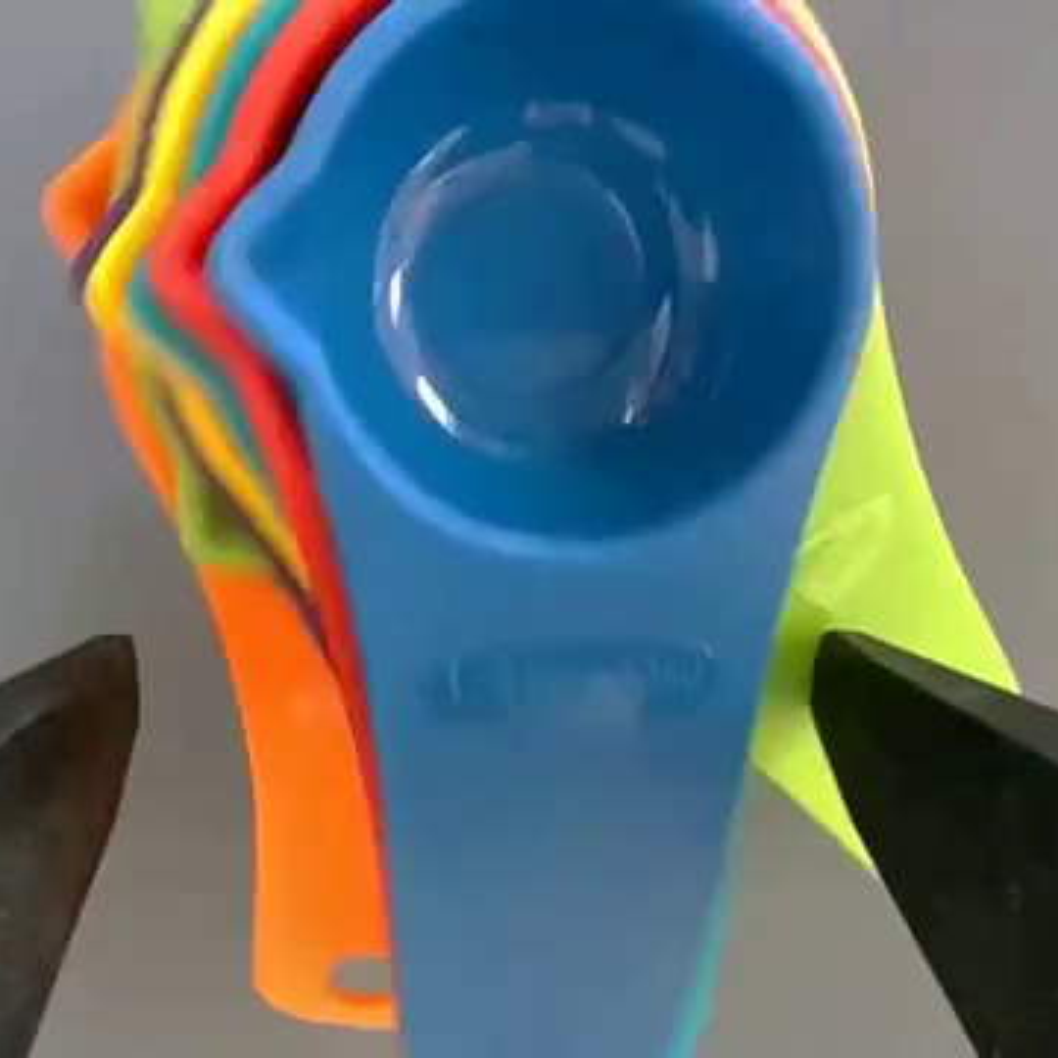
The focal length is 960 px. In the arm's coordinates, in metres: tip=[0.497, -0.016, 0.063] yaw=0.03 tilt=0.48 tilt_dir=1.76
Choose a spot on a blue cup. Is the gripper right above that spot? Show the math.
Blue cup: at (568, 265)
Going straight down, the gripper lands at: (505, 694)
Error right in the picture ≈ 0.006 m
Error up in the picture ≈ 0.044 m
Picture right, in the arm's axes = (cos(yaw), sin(yaw)) = (cos(0.03), sin(0.03)) = (1.000, 0.030)
Picture up, in the arm's axes = (-sin(yaw), cos(yaw)) = (-0.030, 1.000)
Move = error right × picture right + error up × picture up = 0.006 × (1.000, 0.030) + 0.044 × (-0.030, 1.000) = (0.005, 0.044) m
Target = tip + move = (0.497, -0.016) + (0.005, 0.044) = (0.502, 0.028) m
Length of the move = √(0.005² + 0.044²) = 0.044 m
Lined up (within 0.02 m)? 0.044 ≥ 0.02, so no
